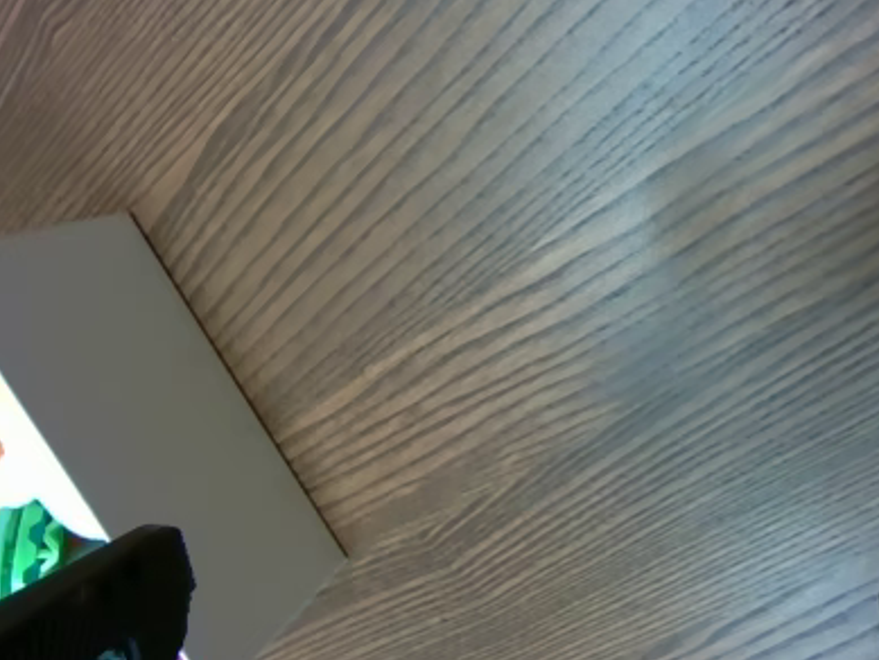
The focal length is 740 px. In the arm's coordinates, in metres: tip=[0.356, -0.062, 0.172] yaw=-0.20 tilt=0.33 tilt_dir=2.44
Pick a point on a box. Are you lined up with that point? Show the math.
Box: at (59, 294)
Where the gripper would land: (676, 268)
Offset right in the picture: about -0.227 m
Offset up in the picture: about -0.014 m
Picture right, in the arm's axes = (cos(yaw), sin(yaw)) = (cos(-0.20), sin(-0.20)) = (0.980, -0.199)
Picture up, in the arm's axes = (-sin(yaw), cos(yaw)) = (0.199, 0.980)
Move = offset right * picture right + offset up * picture up = -0.227 * (0.980, -0.199) + (-0.014) * (0.199, 0.980) = (-0.225, 0.031) m
New position = tip + move = (0.356, -0.062) + (-0.225, 0.031) = (0.131, -0.031) m
Distance to move = sqrt((-0.225)^2 + 0.031^2) = 0.227 m
Lined up (within 0.02 m)? 0.227 >= 0.02, so no
